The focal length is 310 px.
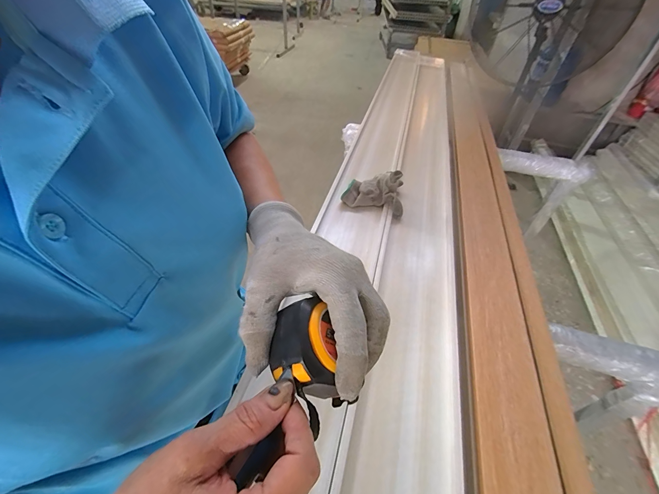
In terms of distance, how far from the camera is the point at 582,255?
5.128 feet

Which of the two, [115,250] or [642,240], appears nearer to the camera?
[115,250]

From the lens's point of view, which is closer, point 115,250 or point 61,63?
point 61,63

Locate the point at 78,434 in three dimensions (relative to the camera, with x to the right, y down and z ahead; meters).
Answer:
(-0.130, 0.097, 0.161)

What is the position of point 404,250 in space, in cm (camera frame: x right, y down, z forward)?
(13.3, 0.7, 55.1)

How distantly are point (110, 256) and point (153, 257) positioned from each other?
0.086 ft

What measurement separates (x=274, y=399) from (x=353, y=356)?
53mm

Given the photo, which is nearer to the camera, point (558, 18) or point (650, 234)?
point (650, 234)

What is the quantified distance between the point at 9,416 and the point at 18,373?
18 millimetres

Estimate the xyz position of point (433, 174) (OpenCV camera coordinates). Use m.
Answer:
(0.248, -0.173, 0.739)

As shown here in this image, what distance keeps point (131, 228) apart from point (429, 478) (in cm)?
35.1

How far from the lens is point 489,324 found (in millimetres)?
442

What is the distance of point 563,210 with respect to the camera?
5.750 feet

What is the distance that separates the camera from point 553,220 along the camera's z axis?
182.2 cm

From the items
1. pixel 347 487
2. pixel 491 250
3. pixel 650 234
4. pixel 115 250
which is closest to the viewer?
pixel 115 250

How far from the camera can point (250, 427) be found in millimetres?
171

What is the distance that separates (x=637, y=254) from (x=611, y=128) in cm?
110.4

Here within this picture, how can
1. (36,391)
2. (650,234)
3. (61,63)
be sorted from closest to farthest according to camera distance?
(61,63) → (36,391) → (650,234)

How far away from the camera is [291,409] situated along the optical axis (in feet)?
0.604

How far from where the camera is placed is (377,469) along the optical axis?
12.48 inches

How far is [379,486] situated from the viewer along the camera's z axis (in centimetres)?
30.7

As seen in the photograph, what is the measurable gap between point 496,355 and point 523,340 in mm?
54

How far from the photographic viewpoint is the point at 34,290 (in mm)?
146
